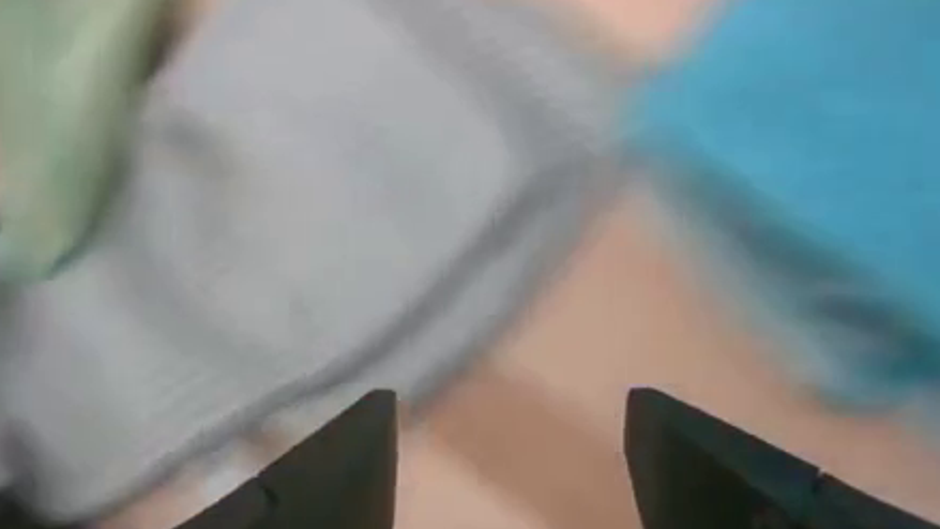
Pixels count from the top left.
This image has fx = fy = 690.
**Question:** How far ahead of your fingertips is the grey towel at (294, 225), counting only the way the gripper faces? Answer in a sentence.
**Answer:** The grey towel at (294, 225) lies ahead of the gripper tips, along the gripper axis, by 15.9 cm.

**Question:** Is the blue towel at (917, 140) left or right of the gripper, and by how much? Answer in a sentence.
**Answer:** In the left-right direction, the blue towel at (917, 140) is displaced from the claw by 10.0 cm right.

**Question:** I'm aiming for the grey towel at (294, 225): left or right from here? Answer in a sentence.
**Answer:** To grasp the grey towel at (294, 225), the jaws have to slide left.

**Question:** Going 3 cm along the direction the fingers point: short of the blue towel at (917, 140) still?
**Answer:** Yes.

